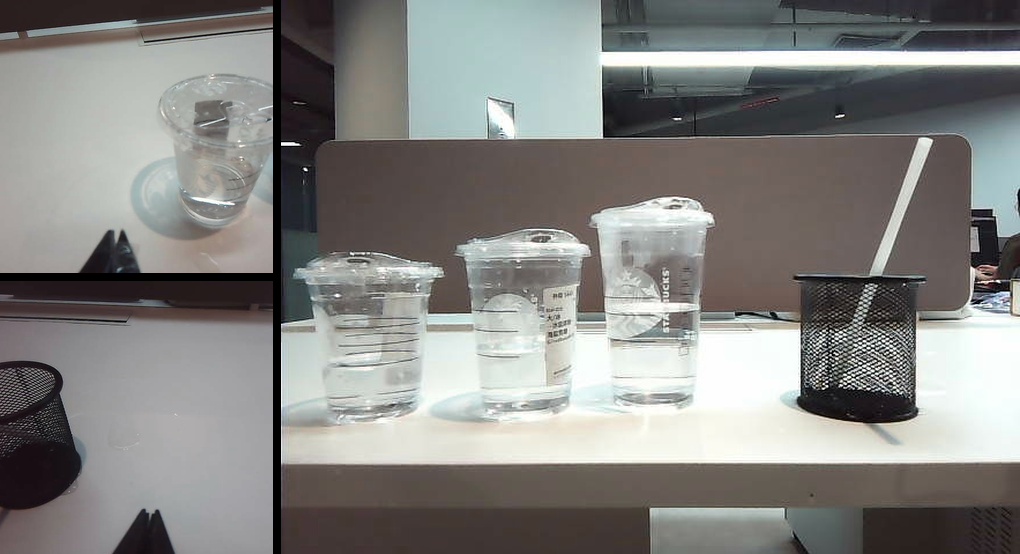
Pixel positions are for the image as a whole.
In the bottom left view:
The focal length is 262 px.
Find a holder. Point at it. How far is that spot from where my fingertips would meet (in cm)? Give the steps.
Where the fingertips would meet: pixel (150, 520), depth ≈ 9.6 cm
Holder: pixel (23, 432), depth ≈ 20.0 cm
Ahead = object depth - fingertip depth = 20.0 - 9.6 = 10.4 cm
Right of the fingertips ≈ -10.6 cm
Down from the fingertips ≈ -2.7 cm
Straight-line distance = sqrt(ahead^2 + right^2 + down^2) = sqrt(10.4^2 + (-10.6)^2 + (-2.7)^2) = 15.1 cm
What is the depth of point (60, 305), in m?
0.712
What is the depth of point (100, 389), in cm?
38.6
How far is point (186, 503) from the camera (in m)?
0.237
